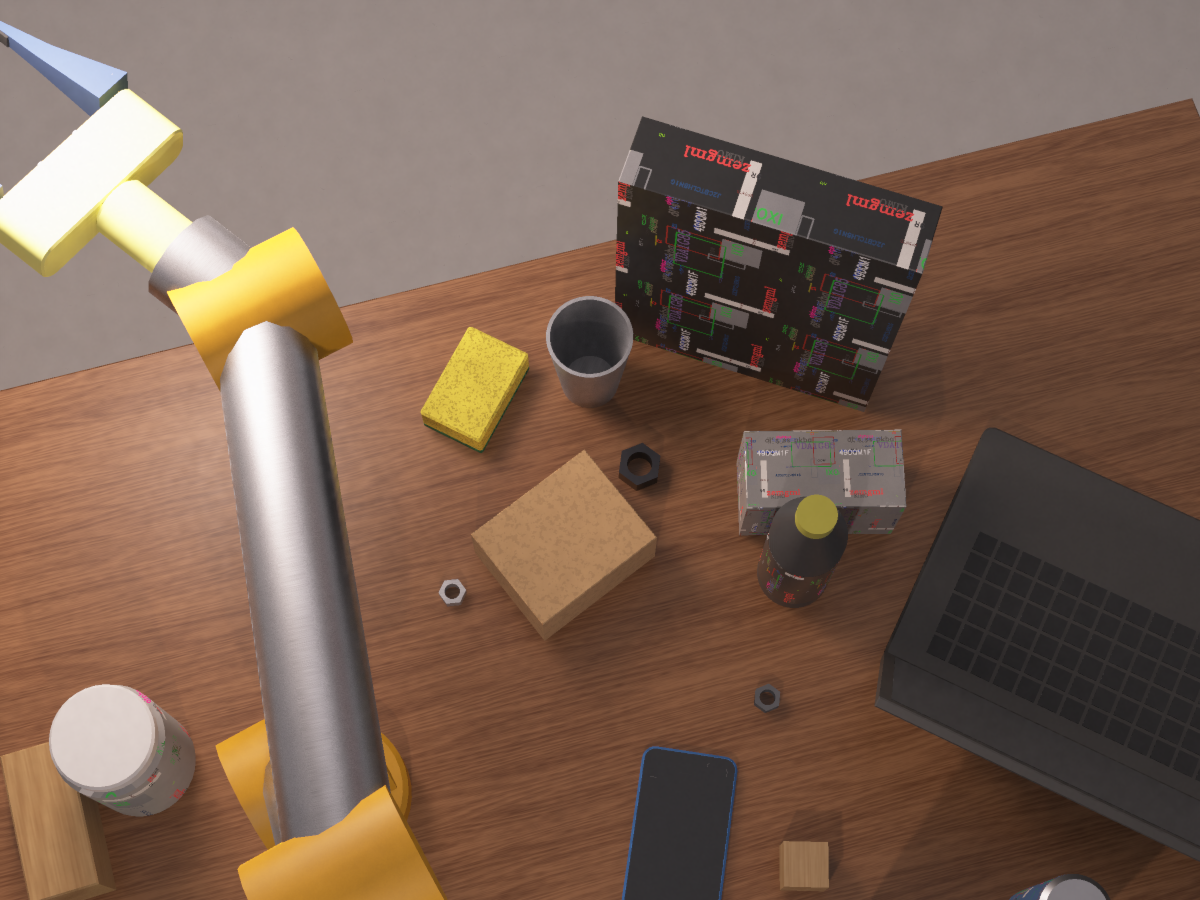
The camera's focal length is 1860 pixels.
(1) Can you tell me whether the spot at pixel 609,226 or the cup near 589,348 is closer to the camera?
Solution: cup near 589,348
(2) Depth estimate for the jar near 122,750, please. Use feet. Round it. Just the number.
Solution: 4
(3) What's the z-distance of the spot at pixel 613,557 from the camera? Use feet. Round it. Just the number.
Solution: 5
